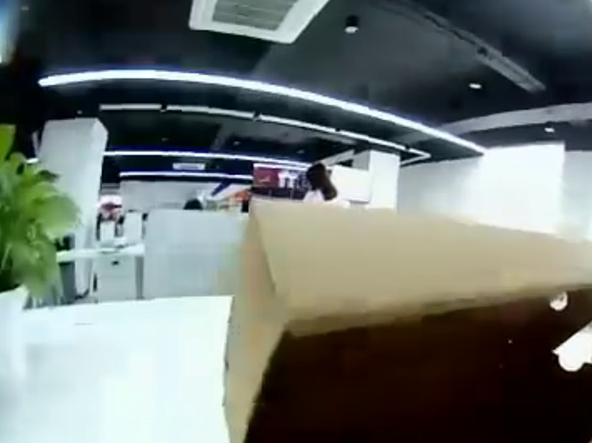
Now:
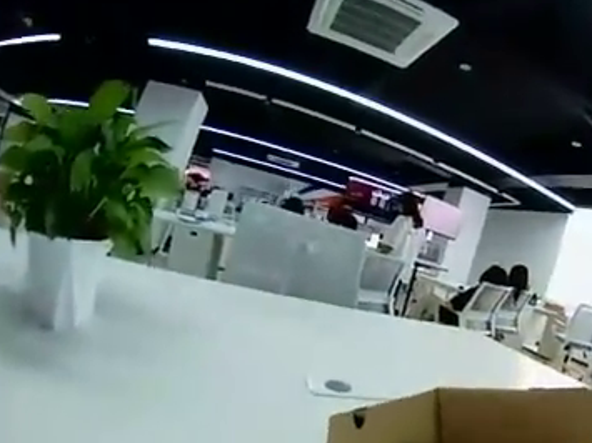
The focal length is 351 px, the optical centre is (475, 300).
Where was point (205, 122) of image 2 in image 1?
[108, 147]
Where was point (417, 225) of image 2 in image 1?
[329, 197]
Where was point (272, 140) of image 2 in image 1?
[175, 148]
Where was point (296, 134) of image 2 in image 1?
[197, 136]
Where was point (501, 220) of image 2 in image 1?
[413, 175]
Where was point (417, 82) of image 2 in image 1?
[307, 55]
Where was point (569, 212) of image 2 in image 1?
[480, 155]
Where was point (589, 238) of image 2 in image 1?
[504, 177]
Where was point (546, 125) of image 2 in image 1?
[442, 73]
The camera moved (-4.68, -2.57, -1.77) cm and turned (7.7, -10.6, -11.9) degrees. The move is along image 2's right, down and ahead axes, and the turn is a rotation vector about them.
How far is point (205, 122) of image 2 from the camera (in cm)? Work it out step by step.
In image 1: (108, 147)
Lens distortion: too large to triangulate
Estimated depth ≈ 428.6 cm
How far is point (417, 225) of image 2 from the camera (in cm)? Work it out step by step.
In image 1: (329, 197)
Lens distortion: too large to triangulate
Estimated depth ≈ 337.3 cm
